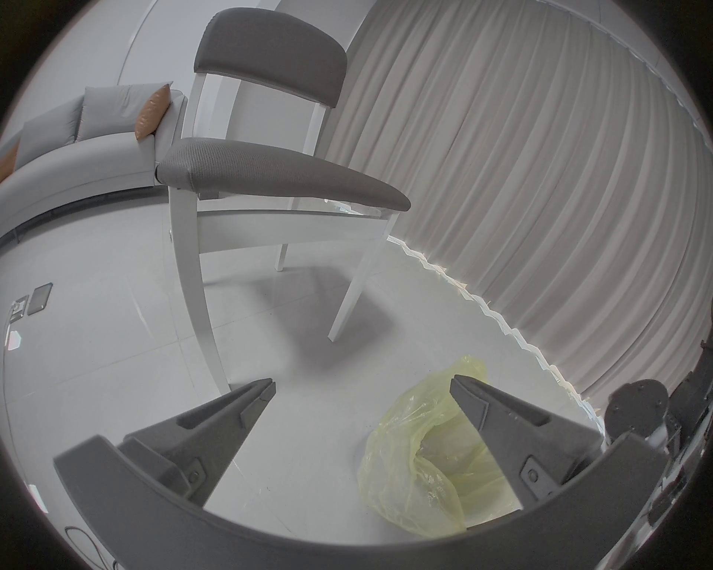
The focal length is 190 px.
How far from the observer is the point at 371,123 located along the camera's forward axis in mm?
1372

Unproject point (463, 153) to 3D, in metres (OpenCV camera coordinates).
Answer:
(0.733, -0.917, 1.058)

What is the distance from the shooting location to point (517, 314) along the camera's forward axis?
1.085 meters

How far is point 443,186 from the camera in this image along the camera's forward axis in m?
1.205

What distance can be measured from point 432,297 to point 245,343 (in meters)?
0.944

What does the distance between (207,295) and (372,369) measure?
1.848 ft

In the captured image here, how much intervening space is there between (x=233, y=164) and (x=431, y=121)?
1694 mm

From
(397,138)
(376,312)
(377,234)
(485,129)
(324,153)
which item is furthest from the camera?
(324,153)

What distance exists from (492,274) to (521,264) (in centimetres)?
21.5

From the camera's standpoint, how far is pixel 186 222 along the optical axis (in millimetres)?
131

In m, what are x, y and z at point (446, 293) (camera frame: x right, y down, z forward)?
(0.576, 0.047, 1.170)

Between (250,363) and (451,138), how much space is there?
5.666 feet

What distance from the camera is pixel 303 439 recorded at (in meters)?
0.333

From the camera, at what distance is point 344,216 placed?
28.1 centimetres

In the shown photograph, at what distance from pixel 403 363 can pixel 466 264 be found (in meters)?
0.979

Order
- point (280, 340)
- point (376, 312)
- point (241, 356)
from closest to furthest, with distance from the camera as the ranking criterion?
point (241, 356) < point (280, 340) < point (376, 312)

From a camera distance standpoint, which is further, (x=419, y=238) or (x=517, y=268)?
(x=419, y=238)

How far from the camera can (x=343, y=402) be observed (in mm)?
435

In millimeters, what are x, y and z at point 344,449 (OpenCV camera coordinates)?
(-28, 360, 344)

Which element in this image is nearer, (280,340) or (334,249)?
(280,340)

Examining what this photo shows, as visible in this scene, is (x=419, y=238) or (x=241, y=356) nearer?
(x=241, y=356)

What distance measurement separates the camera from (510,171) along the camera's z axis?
2.944 feet

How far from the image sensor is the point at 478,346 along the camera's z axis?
83.9 centimetres
